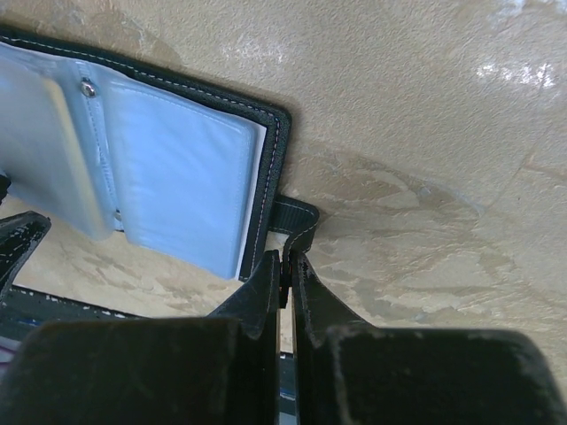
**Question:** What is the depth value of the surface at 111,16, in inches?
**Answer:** 4.4 in

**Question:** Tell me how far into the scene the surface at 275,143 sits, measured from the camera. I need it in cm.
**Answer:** 12.1 cm

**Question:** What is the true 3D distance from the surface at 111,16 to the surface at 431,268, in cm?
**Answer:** 15.6 cm

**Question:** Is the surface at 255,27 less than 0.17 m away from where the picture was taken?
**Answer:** yes

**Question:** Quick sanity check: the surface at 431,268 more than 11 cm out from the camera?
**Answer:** yes

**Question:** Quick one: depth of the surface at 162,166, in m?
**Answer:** 0.141 m

